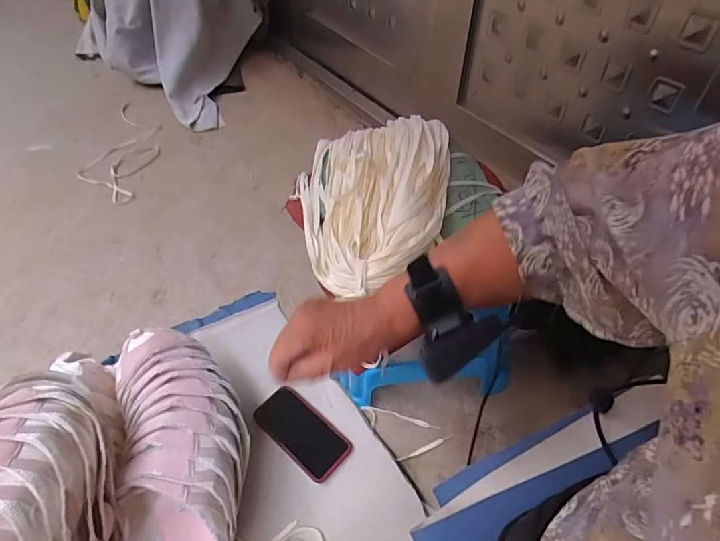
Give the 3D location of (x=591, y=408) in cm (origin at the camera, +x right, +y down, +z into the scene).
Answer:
(24.8, 14.7, 49.3)

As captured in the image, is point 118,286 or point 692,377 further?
point 118,286

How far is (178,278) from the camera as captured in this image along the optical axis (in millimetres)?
1035

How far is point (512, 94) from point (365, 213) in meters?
0.681

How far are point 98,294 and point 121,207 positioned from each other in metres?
0.287

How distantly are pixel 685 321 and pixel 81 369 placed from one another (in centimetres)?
77.5

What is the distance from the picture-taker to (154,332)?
741 mm

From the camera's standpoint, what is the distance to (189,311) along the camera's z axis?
0.969 meters

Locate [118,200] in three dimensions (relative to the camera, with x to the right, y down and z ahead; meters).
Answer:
(-0.636, -0.184, 1.213)

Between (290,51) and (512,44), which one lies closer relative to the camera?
(512,44)

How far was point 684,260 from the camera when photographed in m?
0.225

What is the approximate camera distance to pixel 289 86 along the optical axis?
1641mm

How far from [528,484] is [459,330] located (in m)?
0.192

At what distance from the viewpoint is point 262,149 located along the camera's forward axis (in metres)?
1.371

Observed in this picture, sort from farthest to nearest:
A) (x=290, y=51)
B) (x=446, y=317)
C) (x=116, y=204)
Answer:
(x=290, y=51)
(x=116, y=204)
(x=446, y=317)

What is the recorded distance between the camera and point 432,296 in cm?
36.0

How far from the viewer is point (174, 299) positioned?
995 millimetres

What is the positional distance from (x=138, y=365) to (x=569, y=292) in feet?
2.040

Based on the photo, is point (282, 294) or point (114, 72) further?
point (114, 72)

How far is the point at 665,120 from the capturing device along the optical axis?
32.75 inches

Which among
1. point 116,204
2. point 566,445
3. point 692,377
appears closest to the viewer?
point 692,377

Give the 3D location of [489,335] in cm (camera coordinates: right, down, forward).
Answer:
(10.5, 5.3, 37.3)

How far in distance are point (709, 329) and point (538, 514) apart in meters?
0.217
